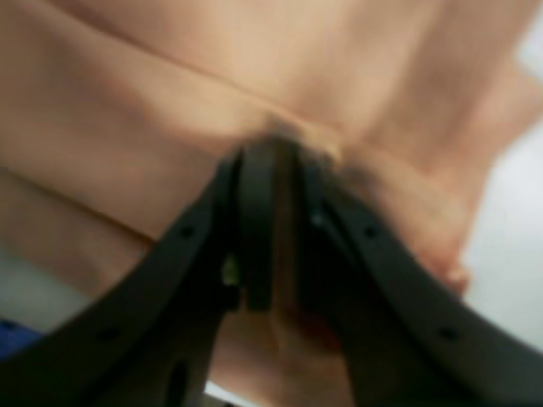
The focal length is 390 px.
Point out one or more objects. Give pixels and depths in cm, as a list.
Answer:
- fabric (111, 46): 11.0 cm

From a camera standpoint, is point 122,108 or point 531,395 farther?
point 122,108

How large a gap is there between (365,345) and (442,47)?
0.09m

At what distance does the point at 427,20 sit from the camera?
107 millimetres

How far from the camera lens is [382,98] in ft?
0.36

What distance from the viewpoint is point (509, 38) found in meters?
0.11

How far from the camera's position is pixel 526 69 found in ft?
0.38

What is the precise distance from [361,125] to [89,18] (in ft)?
0.28

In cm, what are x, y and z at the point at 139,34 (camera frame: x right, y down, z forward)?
(-3.8, -4.9, 11.1)

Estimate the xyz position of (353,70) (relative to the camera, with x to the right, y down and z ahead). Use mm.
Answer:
(24, -39, 111)

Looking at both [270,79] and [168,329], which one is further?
[270,79]

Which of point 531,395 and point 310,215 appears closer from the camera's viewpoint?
point 531,395

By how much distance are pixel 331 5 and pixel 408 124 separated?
41 millimetres

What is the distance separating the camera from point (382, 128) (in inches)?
4.46

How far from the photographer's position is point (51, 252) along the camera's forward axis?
12.1cm

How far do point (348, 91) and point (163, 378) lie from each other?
8.7cm

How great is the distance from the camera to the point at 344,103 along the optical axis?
4.43 inches

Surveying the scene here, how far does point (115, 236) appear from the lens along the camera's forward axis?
0.12 m
